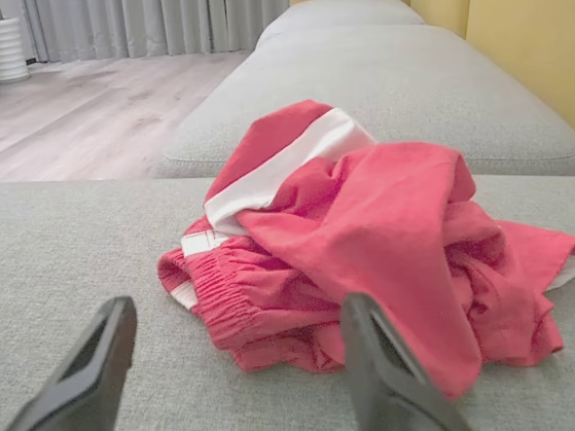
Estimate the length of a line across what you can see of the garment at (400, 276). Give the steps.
Real span: about 16.7 cm
Edge pixels: (205, 209), (558, 332)
Span in pixels = sqrt((558 - 205)^2 + (332 - 209)^2) = 374 px
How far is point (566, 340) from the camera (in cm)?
23.2
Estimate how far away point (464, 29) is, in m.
1.457
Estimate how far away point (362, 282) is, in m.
0.185
